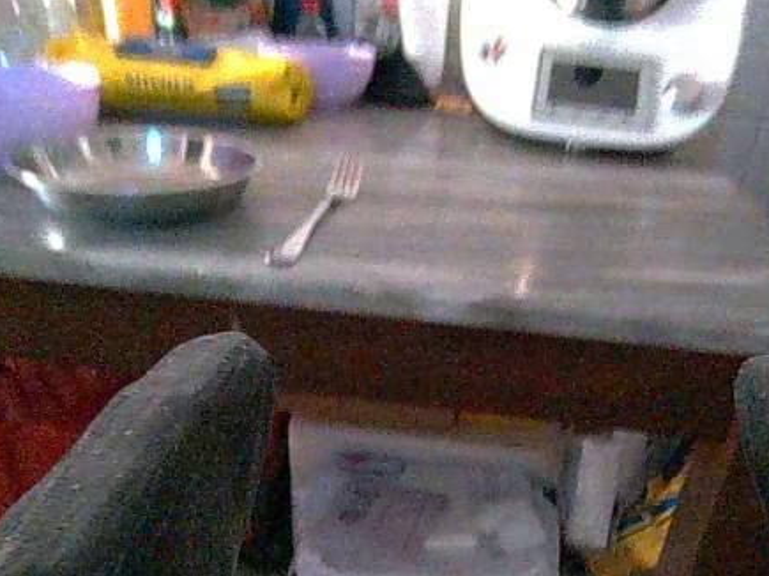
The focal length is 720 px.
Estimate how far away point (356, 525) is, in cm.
88.8
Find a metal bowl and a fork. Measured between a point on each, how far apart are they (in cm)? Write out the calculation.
Metal bowl: pixel (154, 174), depth ≈ 52.0 cm
Fork: pixel (343, 186), depth ≈ 55.4 cm
Offset in the image plane ≈ 13.2 cm
Depth offset = 55.4 − 52.0 = 3.4 cm
Distance = √(offset in the image plane² + depth offset²) = √(13.2² + 3.4²) = 13.6 cm
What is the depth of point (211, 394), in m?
0.08
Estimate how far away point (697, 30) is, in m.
0.74
